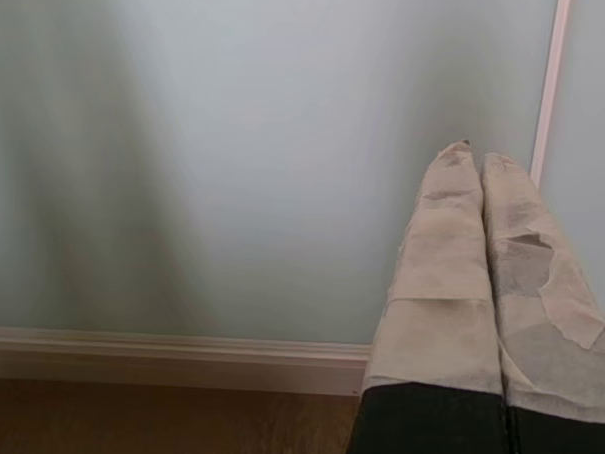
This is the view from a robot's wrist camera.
The spot at pixel (x=110, y=85) sits 0.723 m from the camera.
Comparing the floor track located at (x=173, y=349) with the thin vertical frame strip located at (x=557, y=43), the object at greater depth is the floor track.
In camera coordinates, the spot at pixel (x=240, y=291) has a depth of 0.877 m.
The estimated distance from the thin vertical frame strip located at (x=557, y=43) to the floor track located at (x=173, y=349) is 0.652 m.
As the crow flies, the spot at pixel (x=8, y=421) to the spot at pixel (x=226, y=148) is 0.515 m.
Between the spot at pixel (x=8, y=421) and the spot at pixel (x=572, y=157), the one closer to the camera is the spot at pixel (x=572, y=157).
Looking through the camera, the spot at pixel (x=565, y=197) is about 0.700 m away.
